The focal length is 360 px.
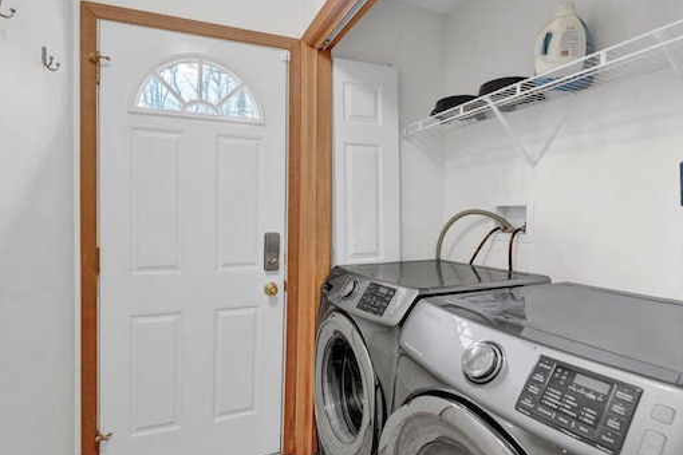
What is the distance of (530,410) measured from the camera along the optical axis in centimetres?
72

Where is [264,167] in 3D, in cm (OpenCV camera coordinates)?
(-41, -32, 188)

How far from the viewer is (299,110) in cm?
191

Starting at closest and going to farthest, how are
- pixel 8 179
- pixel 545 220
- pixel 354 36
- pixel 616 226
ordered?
pixel 8 179, pixel 616 226, pixel 545 220, pixel 354 36

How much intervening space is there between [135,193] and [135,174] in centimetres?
9

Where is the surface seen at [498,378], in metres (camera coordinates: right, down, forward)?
(0.33, 0.32, 0.80)

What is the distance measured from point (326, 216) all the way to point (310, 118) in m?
0.52

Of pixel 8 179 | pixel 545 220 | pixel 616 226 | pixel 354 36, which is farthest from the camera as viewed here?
pixel 354 36

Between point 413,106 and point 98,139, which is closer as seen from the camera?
point 98,139

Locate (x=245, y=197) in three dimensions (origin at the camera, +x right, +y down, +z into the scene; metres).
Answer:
(-0.50, -0.16, 1.85)

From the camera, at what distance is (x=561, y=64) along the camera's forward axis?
1.29 metres

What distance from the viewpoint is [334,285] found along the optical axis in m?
1.70

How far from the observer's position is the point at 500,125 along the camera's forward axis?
1850 millimetres

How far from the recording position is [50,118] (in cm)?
129

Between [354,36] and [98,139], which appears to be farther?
[354,36]

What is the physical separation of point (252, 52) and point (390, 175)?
0.99 m

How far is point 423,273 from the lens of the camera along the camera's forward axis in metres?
1.62

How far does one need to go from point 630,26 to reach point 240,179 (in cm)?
172

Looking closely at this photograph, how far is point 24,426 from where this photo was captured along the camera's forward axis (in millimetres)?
1117

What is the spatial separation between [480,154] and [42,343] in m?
2.09

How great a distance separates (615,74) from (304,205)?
4.57ft

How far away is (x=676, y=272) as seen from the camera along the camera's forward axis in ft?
3.92

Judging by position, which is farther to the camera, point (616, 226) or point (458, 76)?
point (458, 76)
